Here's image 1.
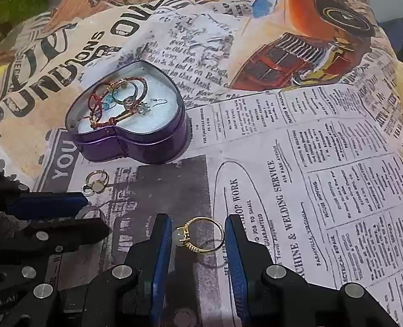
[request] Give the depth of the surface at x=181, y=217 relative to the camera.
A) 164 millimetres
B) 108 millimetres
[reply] A)
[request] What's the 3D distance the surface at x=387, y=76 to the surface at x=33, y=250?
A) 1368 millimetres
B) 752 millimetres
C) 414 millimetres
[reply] C)
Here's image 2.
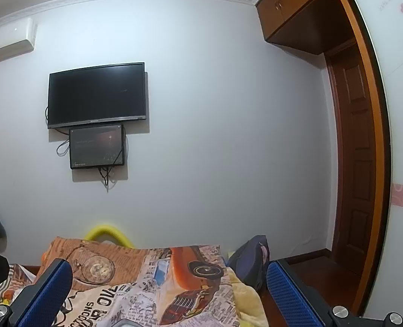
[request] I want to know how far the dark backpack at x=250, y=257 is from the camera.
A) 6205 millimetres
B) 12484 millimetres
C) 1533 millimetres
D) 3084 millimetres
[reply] C)
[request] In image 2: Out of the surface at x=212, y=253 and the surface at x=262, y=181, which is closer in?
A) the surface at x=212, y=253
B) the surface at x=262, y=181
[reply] A)
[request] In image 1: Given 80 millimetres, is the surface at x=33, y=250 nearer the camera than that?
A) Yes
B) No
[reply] B)
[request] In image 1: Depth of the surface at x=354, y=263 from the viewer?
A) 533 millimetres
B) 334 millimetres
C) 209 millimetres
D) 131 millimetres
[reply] D)
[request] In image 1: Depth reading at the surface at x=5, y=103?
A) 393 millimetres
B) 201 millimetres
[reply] B)
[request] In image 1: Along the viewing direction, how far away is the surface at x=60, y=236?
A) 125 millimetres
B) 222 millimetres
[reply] A)
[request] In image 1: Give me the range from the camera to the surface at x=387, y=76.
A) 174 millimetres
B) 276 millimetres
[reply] B)
